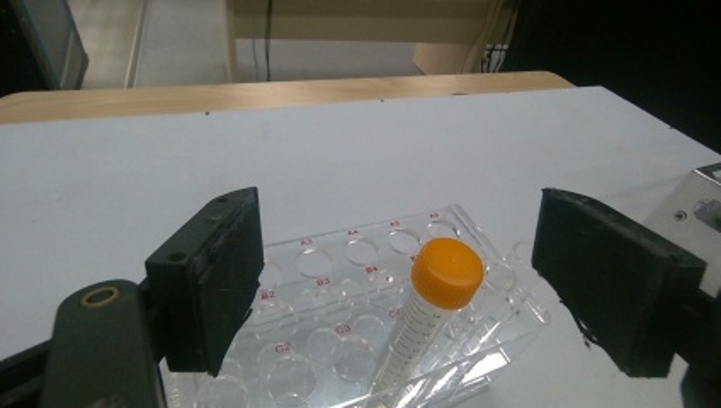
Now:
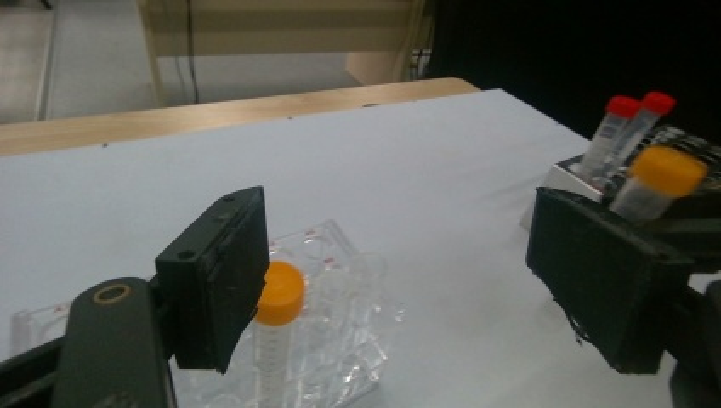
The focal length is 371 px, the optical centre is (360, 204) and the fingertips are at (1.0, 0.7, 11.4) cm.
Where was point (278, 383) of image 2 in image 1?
[410, 371]
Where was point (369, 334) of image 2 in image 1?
[509, 331]
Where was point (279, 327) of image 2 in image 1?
[448, 310]
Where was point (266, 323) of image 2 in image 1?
[434, 304]
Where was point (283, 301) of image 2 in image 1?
[463, 282]
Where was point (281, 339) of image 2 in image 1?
[439, 323]
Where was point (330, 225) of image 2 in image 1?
[455, 209]
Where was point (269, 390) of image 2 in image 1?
[399, 376]
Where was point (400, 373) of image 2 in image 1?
[517, 379]
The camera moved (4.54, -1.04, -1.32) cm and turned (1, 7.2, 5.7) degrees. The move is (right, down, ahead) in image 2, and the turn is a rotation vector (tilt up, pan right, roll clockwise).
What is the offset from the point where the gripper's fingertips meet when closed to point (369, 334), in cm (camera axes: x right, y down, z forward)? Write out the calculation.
In image 1: (509, 331)
Lens distortion: small
With the camera's turn undone = (509, 331) rotated by (-1, -7.2, -5.7) degrees = (469, 320)
Parallax in x = 469 − 369 = 100 px
Pixels from centre = 469 − 360 = 109 px
Depth = (focal length × move right − pixels from centre × move ahead) ÷ parallax = (371 × 4.54 − 109 × (-1.32)) ÷ 100 = (1684.34 − (-143.88)) ÷ 100 = 1828.22 ÷ 100 = 18.3 cm
Right of the camera = (x − centre x) × depth ÷ focal length = (369 − 360) × 18.3 ÷ 371 = 0.4 cm
Down from the camera = (y − centre y) × depth ÷ focal length = (334 − 204) × 18.3 ÷ 371 = 6.4 cm
Offset = (right, down, depth) − fingertips = (0.4, 6.4, 18.3) − (1.0, 0.7, 11.4) = (-0.6, 5.7, 6.9) cm
If I closed now, would that point be between the fingertips? no
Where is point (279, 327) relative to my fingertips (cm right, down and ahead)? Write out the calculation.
In image 1: (448, 310)
Lens distortion: small
With the camera's turn undone = (448, 310) rotated by (-1, -7.2, -5.7) degrees = (410, 308)
Parallax in x = 410 − 279 = 131 px
Pixels from centre = 410 − 360 = 50 px
Depth = (focal length × move right − pixels from centre × move ahead) ÷ parallax = (371 × 4.54 − 50 × (-1.32)) ÷ 131 = (1684.34 − (-66)) ÷ 131 = 1750.34 ÷ 131 = 13.4 cm
Right of the camera = (x − centre x) × depth ÷ focal length = (279 − 360) × 13.4 ÷ 371 = -2.9 cm
Down from the camera = (y − centre y) × depth ÷ focal length = (327 − 204) × 13.4 ÷ 371 = 4.4 cm
Offset = (right, down, depth) − fingertips = (-2.9, 4.4, 13.4) − (1.0, 0.7, 11.4) = (-3.9, 3.7, 2.0) cm
If I closed now, would that point be between the fingertips? no
